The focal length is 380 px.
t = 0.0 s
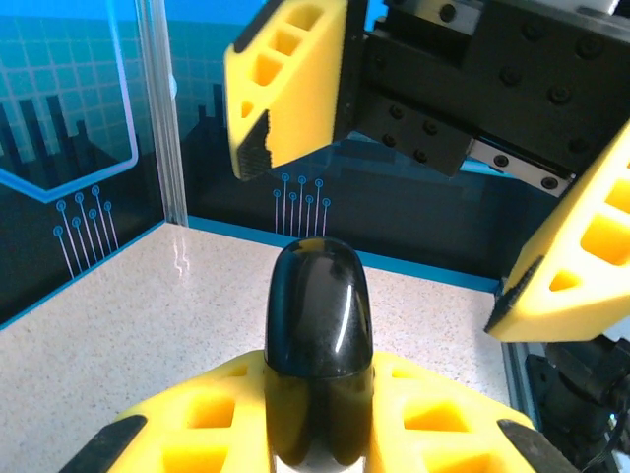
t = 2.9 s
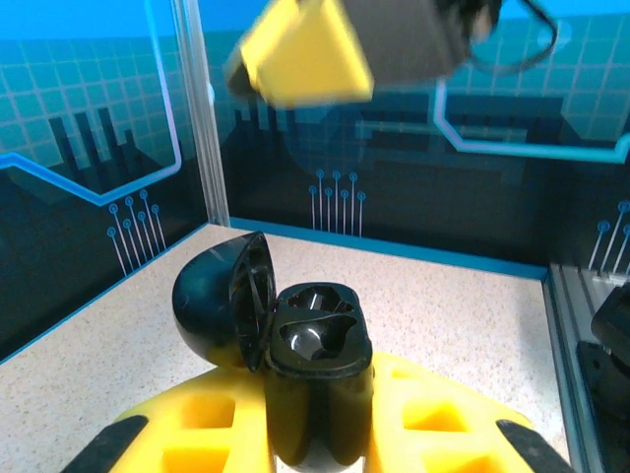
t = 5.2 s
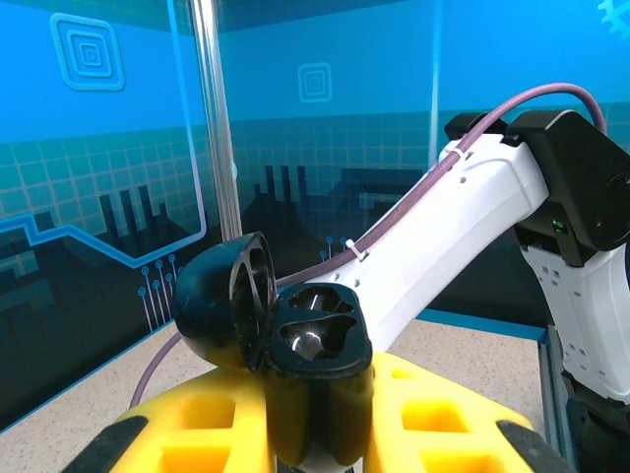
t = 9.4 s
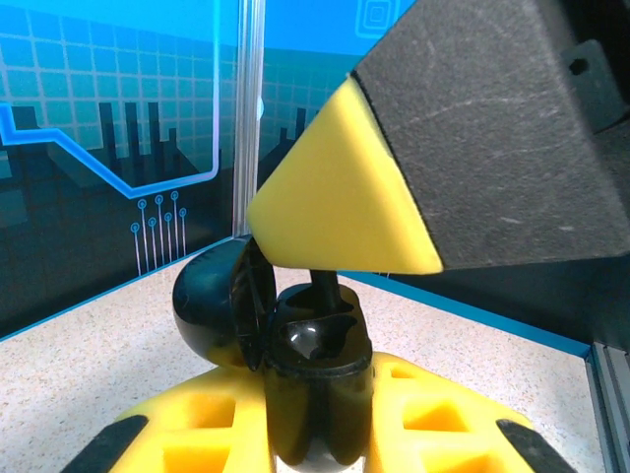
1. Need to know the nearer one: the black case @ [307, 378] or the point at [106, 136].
black case @ [307, 378]
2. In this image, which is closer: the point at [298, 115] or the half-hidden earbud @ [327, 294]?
half-hidden earbud @ [327, 294]
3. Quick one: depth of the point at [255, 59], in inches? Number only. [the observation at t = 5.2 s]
32.7
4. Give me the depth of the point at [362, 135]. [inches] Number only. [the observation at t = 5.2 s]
30.7
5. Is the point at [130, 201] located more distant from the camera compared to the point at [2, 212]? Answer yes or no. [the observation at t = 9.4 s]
yes
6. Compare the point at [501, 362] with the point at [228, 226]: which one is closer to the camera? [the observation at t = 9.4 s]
point at [501, 362]
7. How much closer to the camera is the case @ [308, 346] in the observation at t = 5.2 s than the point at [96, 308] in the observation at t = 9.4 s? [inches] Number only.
20.1
